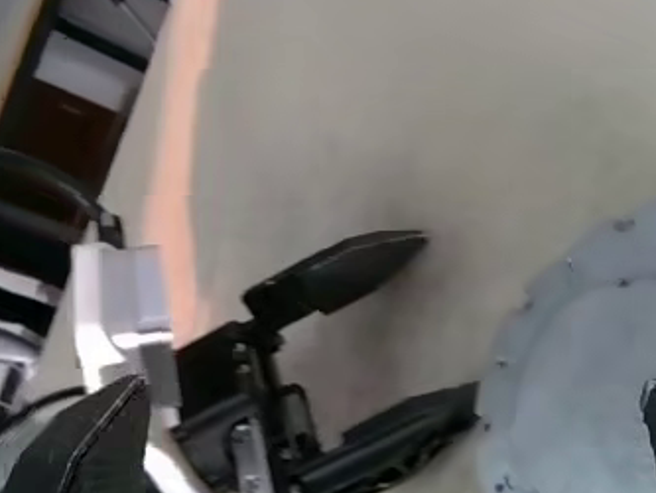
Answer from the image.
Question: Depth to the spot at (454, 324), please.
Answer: 27.0cm

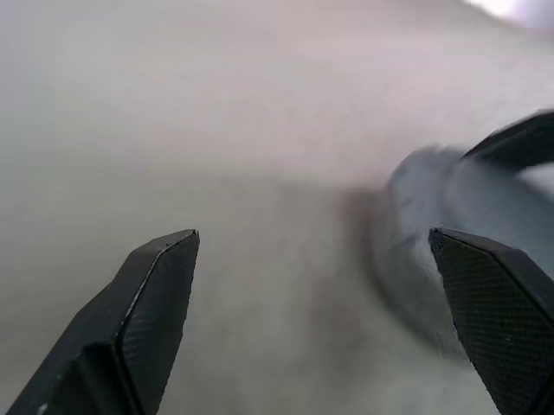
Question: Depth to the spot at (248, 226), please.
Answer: 14.7cm

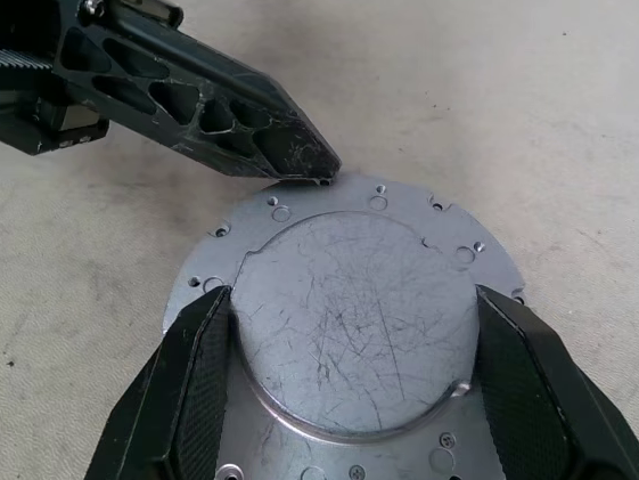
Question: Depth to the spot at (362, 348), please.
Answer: 9.6cm

